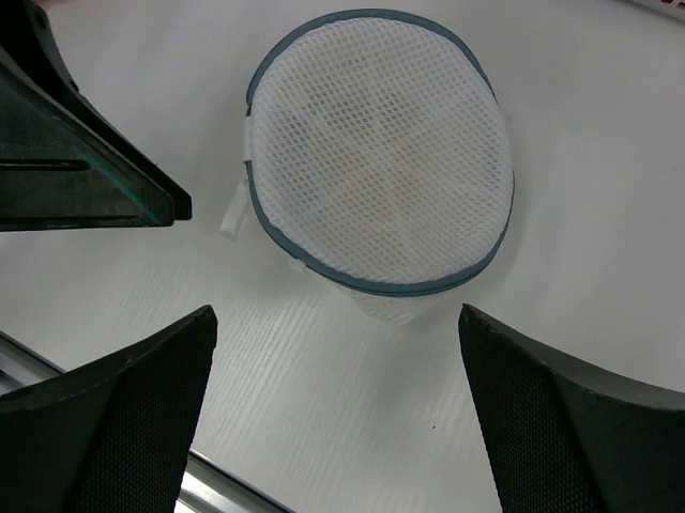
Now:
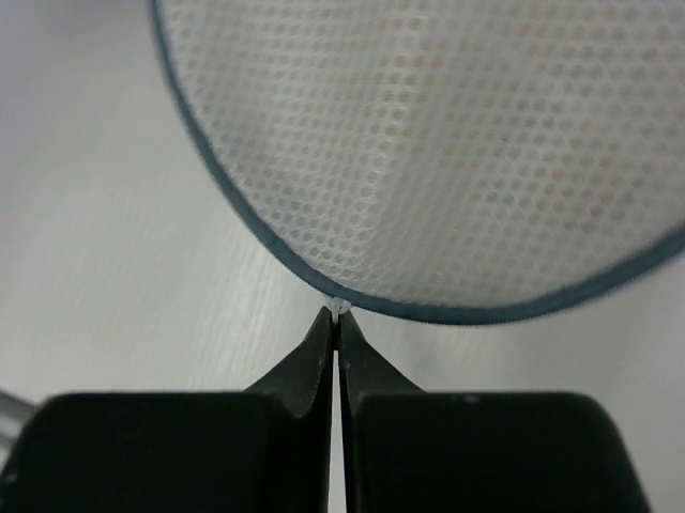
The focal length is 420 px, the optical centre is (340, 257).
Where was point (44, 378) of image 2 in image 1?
hidden
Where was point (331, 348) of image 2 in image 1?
on the gripper
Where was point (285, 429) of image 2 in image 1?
on the gripper
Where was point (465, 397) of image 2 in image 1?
on the gripper
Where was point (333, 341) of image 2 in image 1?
on the gripper
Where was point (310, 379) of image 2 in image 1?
on the gripper
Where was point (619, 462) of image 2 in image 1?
on the gripper
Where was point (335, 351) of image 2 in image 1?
on the gripper
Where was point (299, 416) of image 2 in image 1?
on the gripper
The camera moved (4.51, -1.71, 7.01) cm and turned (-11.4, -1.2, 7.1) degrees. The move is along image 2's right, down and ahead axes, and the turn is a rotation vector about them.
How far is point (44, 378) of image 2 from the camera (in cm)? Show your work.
In image 1: hidden, so can't triangulate
Depth ≈ 25.4 cm
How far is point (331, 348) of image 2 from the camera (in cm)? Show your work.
In image 1: it moves with the camera, so can't triangulate
Depth ≈ 10.5 cm
